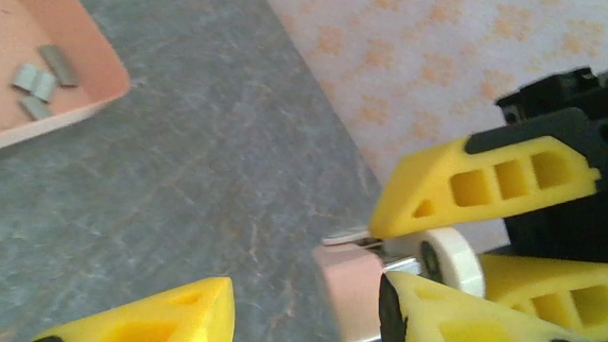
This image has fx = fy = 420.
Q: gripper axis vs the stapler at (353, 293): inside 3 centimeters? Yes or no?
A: yes
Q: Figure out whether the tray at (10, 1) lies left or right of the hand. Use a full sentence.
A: Relative to the gripper, the tray at (10, 1) is on the left.
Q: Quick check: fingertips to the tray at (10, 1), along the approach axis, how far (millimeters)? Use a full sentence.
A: For the fingertips to be even with the tray at (10, 1), the arm must advance 266 millimeters.
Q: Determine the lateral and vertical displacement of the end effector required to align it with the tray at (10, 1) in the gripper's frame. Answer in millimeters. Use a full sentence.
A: Aligning the claw with the tray at (10, 1) in the tool frame takes 233 millimeters left and 29 millimeters up.
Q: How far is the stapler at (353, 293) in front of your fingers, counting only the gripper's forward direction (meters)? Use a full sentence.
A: The fingertips would draw level with the stapler at (353, 293) after a forward move of 0.012 meters.
